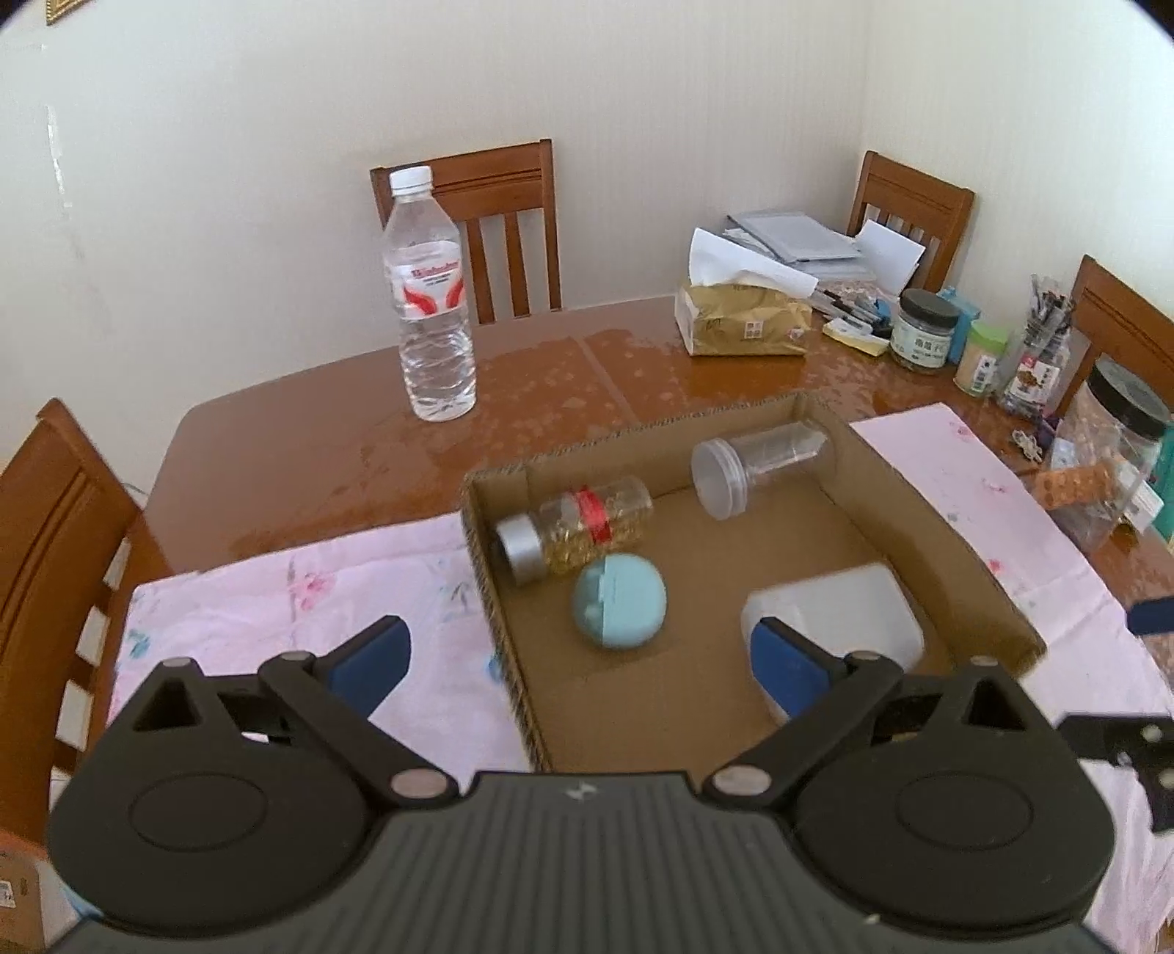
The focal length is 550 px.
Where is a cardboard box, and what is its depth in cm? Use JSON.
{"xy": [670, 704], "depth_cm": 26.5}
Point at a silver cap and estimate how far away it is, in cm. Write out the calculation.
Position in the image: (519, 538)
Edges: (511, 516), (534, 580)
Size in the image = √((534 − 511)² + (580 − 516)²) = 68 px
Physical size ≈ 3.9 cm
Distance = focal length × physical size ÷ size in the image = 550 × 3.9 ÷ 68 = 31.5 cm
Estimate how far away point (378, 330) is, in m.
1.179
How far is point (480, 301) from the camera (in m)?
1.159
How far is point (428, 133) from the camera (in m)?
0.925
